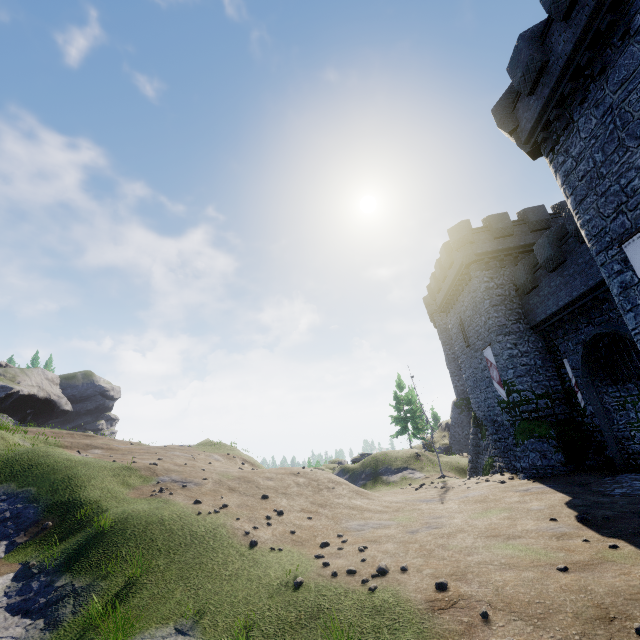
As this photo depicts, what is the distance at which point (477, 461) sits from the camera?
1079 inches

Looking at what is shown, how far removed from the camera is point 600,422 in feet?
54.8

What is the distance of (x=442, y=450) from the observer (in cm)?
4616

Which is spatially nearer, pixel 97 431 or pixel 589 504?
pixel 589 504

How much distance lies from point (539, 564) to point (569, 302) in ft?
46.8

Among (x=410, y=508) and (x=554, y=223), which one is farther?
(x=554, y=223)

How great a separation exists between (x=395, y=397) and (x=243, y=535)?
3845cm

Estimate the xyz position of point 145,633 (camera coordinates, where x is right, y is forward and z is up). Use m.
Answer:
(-3.93, 7.21, -7.06)

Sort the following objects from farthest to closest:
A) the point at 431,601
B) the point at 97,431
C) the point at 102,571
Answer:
the point at 97,431 > the point at 102,571 > the point at 431,601

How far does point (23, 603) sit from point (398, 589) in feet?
32.5

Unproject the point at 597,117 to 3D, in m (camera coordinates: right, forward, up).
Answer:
(9.37, 10.80, 6.84)

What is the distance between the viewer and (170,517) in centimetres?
1176

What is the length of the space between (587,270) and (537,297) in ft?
15.2

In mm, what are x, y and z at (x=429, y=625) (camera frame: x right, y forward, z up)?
(2079, 6074, -5799)

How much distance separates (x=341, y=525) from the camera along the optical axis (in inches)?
493

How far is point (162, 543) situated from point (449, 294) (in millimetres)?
26560

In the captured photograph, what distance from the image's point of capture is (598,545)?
7.95 m

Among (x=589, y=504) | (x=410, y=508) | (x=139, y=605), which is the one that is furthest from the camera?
(x=410, y=508)

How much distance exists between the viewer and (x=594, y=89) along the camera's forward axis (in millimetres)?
10734

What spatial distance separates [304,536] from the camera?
11.4 m

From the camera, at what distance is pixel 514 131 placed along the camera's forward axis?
1462cm

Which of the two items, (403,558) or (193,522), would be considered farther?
(193,522)

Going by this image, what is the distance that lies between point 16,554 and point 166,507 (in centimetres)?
458
